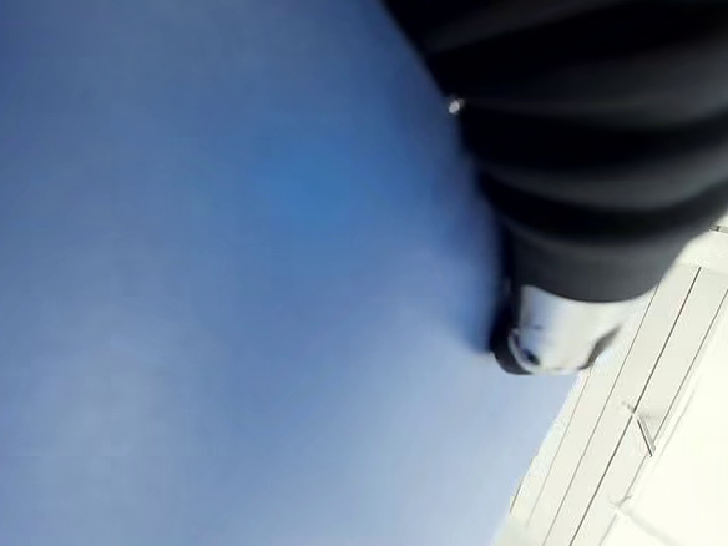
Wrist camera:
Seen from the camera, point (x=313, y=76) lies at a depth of 4.8 cm.
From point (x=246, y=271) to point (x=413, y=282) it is 3.0 cm.
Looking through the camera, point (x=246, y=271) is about 5.3 cm away.
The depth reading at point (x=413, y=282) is 6.8 cm.
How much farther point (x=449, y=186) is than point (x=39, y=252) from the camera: 2.3 cm.
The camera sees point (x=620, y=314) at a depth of 6.3 cm.
